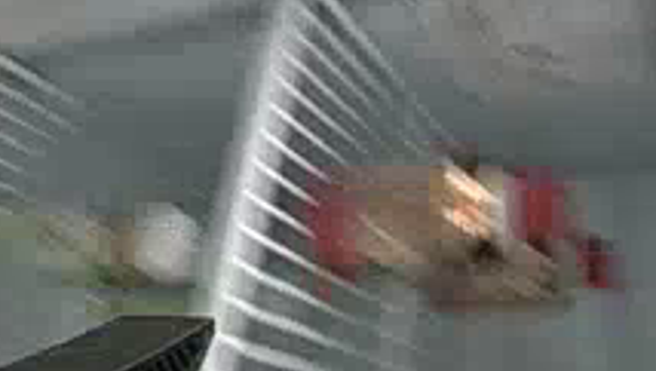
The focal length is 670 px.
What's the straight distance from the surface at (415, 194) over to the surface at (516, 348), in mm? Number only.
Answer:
309
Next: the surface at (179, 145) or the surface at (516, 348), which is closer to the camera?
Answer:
surface at (516, 348)
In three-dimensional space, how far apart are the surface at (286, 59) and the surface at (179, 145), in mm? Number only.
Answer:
331
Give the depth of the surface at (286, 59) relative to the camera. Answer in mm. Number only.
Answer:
363
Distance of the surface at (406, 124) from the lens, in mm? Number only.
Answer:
493
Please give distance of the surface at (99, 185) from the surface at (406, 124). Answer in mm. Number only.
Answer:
316
